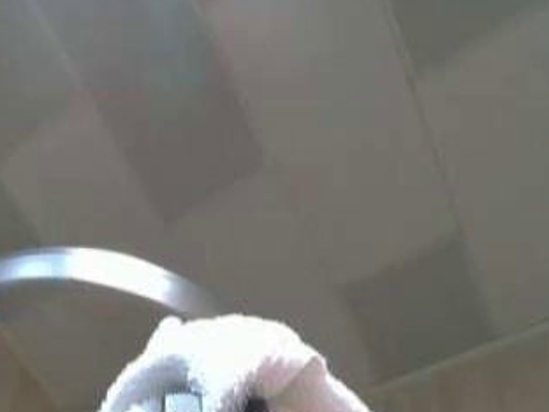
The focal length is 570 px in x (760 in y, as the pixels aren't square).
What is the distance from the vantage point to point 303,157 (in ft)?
4.292

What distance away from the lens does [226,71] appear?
122.6cm

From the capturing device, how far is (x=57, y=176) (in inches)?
53.30

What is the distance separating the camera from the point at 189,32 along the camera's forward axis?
1189 millimetres

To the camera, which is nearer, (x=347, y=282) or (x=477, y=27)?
(x=477, y=27)

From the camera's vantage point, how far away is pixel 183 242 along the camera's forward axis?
1422 mm

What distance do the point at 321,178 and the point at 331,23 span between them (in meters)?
0.274

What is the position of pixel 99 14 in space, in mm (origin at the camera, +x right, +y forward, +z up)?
(-372, 1178, 306)

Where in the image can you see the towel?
(222,351)

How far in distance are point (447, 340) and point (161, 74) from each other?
34.54 inches

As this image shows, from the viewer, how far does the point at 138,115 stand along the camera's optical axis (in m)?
1.277

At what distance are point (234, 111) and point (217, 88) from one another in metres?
0.056

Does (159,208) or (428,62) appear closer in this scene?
(428,62)

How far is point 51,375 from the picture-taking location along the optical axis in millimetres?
1635

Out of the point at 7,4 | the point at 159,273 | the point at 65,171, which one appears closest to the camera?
the point at 159,273

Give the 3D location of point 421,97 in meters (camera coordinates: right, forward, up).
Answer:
(0.295, 1.240, 0.167)

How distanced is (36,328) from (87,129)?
20.96 inches

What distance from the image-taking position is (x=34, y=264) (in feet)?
3.180
